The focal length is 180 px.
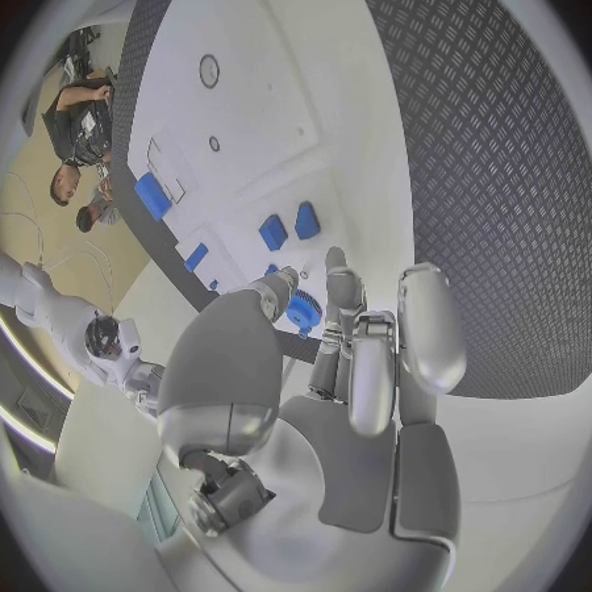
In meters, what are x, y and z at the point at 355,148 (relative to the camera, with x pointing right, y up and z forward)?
(0.037, 0.074, 0.092)

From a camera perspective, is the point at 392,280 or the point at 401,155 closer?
the point at 401,155

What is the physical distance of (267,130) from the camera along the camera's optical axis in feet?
0.335

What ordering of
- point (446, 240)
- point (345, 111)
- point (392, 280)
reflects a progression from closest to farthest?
point (345, 111) < point (446, 240) < point (392, 280)

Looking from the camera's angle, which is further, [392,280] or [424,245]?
[392,280]

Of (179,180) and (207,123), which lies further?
(179,180)

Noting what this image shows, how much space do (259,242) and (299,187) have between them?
8.0 centimetres

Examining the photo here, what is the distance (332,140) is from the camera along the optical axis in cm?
9.4

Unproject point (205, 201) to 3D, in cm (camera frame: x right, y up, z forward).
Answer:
(-10.8, 9.0, 18.6)

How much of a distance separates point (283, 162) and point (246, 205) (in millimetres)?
60

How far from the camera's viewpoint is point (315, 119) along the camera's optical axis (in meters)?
0.089

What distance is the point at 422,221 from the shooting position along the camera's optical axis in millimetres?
106

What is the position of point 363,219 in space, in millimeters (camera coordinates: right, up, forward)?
(51, 47, 123)

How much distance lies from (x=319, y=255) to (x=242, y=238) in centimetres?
9.5

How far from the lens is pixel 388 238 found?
0.406 ft

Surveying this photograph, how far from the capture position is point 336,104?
7.9 centimetres

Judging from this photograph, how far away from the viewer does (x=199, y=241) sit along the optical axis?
0.237 meters

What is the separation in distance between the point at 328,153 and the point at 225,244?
17.1cm

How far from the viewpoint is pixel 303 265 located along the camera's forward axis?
0.185m

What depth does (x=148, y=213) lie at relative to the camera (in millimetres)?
305

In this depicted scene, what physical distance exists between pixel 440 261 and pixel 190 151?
249mm

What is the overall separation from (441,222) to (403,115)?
66 mm

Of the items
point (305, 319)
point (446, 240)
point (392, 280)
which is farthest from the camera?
point (305, 319)
